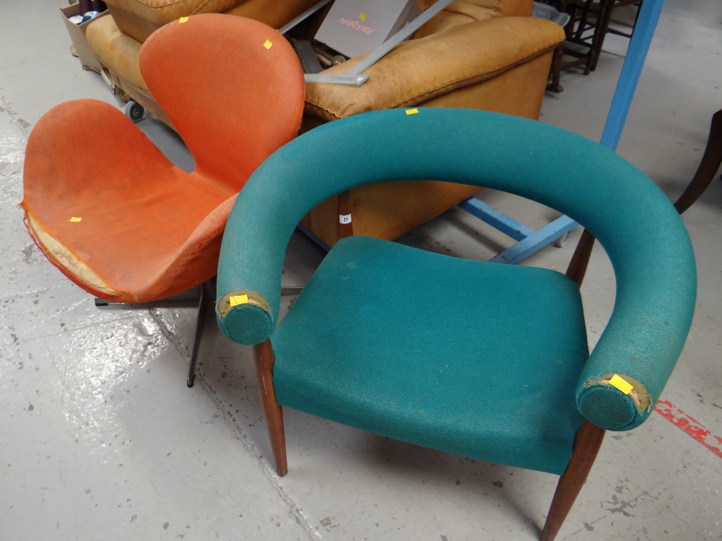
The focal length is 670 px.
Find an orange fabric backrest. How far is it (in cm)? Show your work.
Pixel: (225, 91)
Endpoints: (182, 19), (264, 158)
Size in pixels = √((264 − 182)² + (158 − 19)²) = 161 px
Real size ≈ 33.2 cm
Depth = focal length × real size ÷ size in pixels = 670 × 33.2 ÷ 161 = 138.2 cm
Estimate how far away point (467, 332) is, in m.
1.117
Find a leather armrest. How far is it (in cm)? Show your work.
Pixel: (436, 66)
Endpoints: (306, 107), (559, 27)
Size in pixels = √((559 − 306)² + (107 − 27)²) = 265 px
Real size ≈ 56.1 cm
Depth = focal length × real size ÷ size in pixels = 670 × 56.1 ÷ 265 = 141.8 cm
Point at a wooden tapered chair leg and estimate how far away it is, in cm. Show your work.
Pixel: (271, 403)
Endpoints: (261, 344), (282, 475)
Size in pixels = √((282 − 261)² + (475 − 344)²) = 133 px
Real size ≈ 22.3 cm
Depth = focal length × real size ÷ size in pixels = 670 × 22.3 ÷ 133 = 112.3 cm
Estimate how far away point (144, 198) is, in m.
1.526
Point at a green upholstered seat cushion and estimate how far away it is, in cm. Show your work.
Pixel: (438, 351)
Endpoints: (282, 321), (575, 381)
Size in pixels = √((575 − 282)² + (381 − 321)²) = 299 px
Real size ≈ 48.7 cm
Depth = focal length × real size ÷ size in pixels = 670 × 48.7 ÷ 299 = 109.1 cm
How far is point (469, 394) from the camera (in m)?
1.036
